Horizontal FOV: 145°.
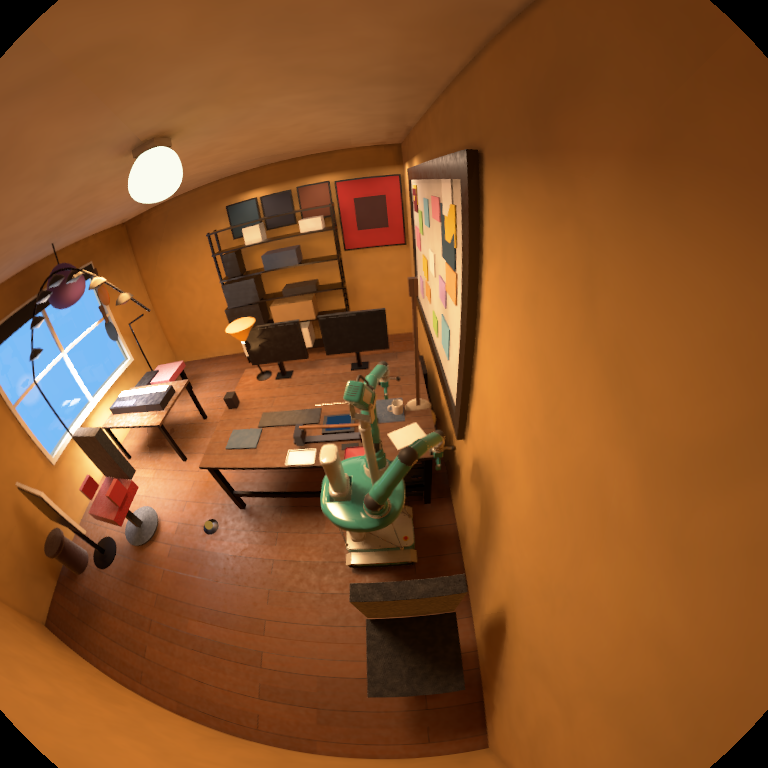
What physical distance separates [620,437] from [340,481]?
142.7cm

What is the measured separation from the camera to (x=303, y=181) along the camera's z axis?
11.267 ft

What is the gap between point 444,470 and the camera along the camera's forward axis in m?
2.825

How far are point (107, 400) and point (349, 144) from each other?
4912 millimetres

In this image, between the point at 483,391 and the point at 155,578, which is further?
the point at 155,578

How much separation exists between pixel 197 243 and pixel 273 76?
4142 mm

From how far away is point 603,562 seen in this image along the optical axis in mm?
468

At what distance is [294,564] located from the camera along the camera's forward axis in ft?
7.107

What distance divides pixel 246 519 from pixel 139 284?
452.6 cm

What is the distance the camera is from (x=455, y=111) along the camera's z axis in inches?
39.92

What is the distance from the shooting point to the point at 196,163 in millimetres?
1772

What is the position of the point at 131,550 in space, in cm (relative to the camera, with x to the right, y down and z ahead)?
(-272.5, 179.7, 211.2)

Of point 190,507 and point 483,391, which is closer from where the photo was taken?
point 483,391

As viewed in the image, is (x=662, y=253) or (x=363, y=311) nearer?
(x=662, y=253)

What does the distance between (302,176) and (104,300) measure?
3.445 meters

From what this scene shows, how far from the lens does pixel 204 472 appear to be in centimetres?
299.3

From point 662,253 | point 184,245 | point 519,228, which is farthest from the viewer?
point 184,245

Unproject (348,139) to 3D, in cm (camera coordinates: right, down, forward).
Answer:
(-38.2, -263.3, 251.2)

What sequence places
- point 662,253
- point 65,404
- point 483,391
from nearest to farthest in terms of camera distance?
point 662,253, point 483,391, point 65,404

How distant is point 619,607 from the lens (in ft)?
1.221

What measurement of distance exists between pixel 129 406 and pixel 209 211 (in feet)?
9.853

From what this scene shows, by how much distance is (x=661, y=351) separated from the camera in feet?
1.112

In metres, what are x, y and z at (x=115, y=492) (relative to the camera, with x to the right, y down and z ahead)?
(-2.427, 0.981, 1.855)
